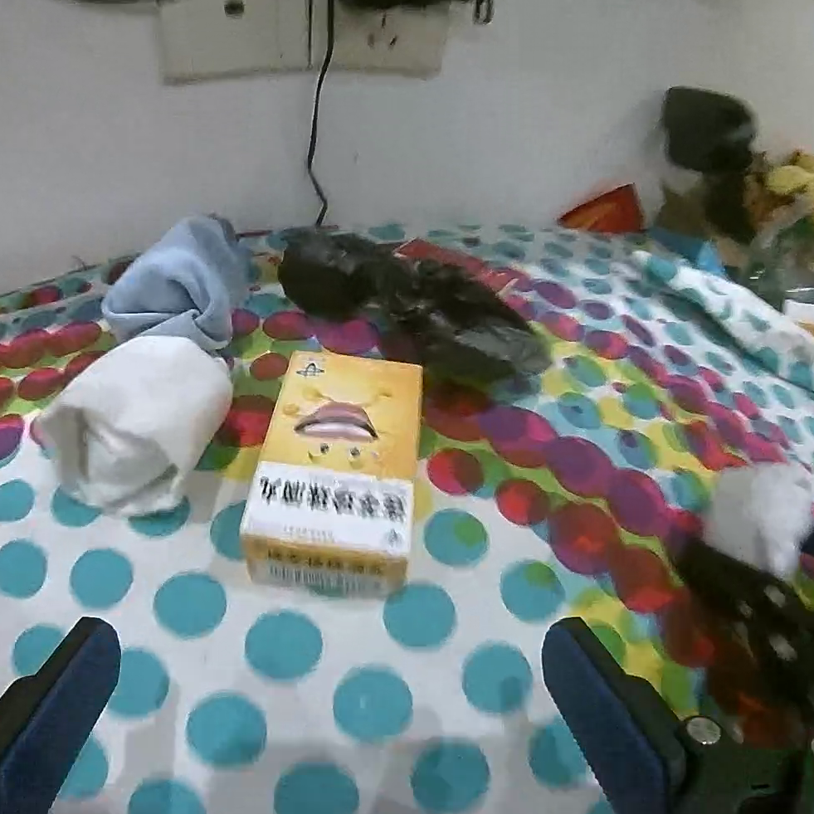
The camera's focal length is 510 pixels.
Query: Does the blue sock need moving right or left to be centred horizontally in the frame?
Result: right
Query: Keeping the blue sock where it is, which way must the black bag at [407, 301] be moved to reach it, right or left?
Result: left
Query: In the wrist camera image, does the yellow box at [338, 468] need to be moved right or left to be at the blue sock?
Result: left
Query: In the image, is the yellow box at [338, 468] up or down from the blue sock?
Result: down
